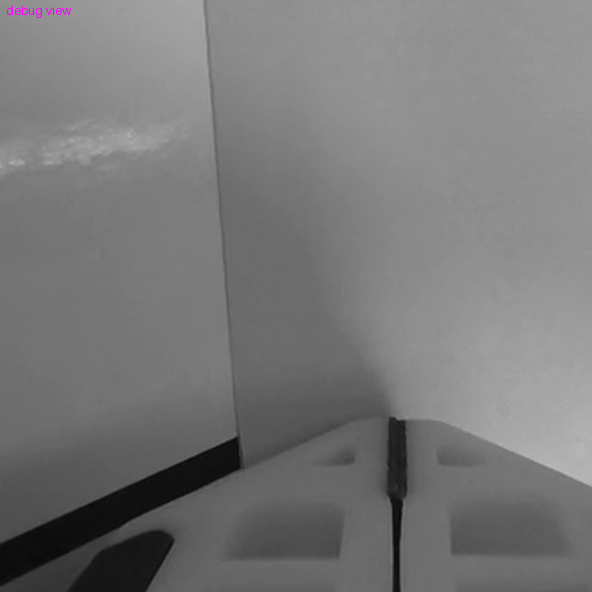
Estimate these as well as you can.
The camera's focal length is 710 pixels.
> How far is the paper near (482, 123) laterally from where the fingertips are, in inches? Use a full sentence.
Centering the tool tip on the paper near (482, 123) calls for a sideways translation of 0.5 in right.
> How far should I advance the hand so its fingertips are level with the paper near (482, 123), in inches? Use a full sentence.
Depth-wise, along the approach, the paper near (482, 123) lies in front of the fingers by 1.1 in.
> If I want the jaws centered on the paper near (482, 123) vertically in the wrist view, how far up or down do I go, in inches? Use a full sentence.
In the tool frame, the up-or-down offset from the tool line to the paper near (482, 123) is 1.4 in up.
